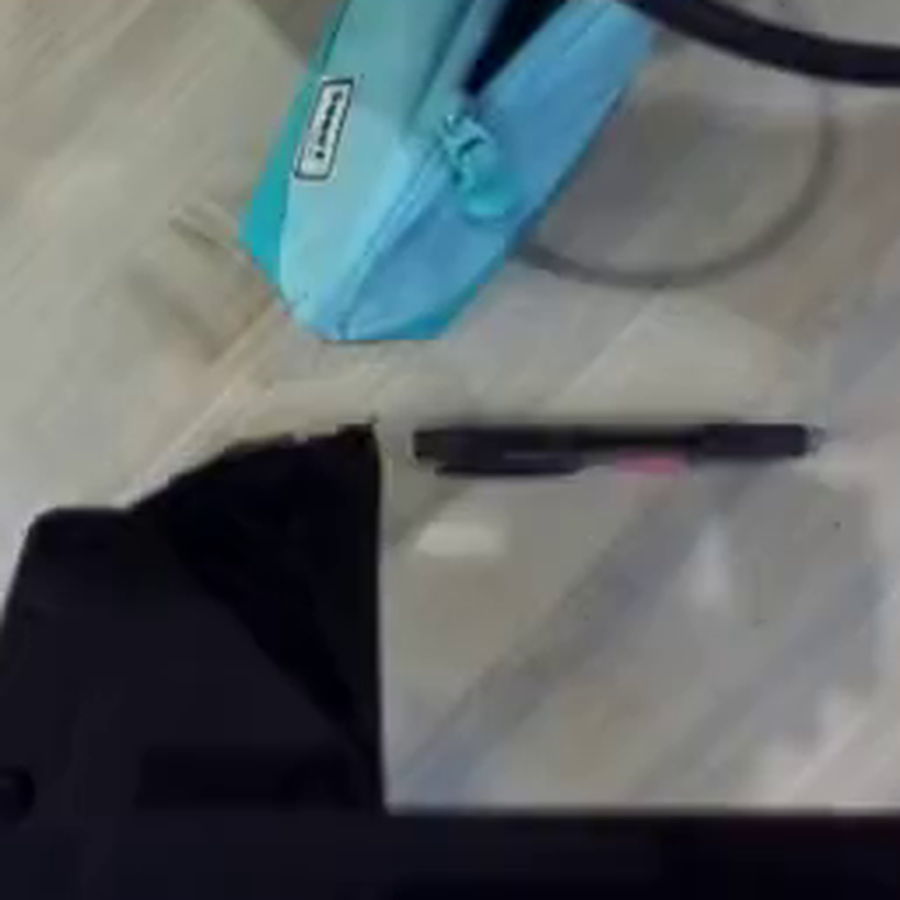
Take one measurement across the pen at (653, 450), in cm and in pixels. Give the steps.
Real size ≈ 13.0 cm
Edge pixels: (411, 450), (814, 450)
Apparent size = 814 − 411 = 403 px
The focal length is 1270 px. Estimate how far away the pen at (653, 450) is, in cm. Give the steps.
Distance from the camera = focal length × real size ÷ apparent size = 1270 × 13.0 ÷ 403 = 41.0 cm
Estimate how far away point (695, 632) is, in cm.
41.6
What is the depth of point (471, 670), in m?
0.417
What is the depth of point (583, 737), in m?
0.414
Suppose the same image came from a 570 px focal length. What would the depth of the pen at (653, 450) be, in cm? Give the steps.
Distance from the camera = focal length × real size ÷ apparent size = 570 × 13.0 ÷ 403 = 18.4 cm
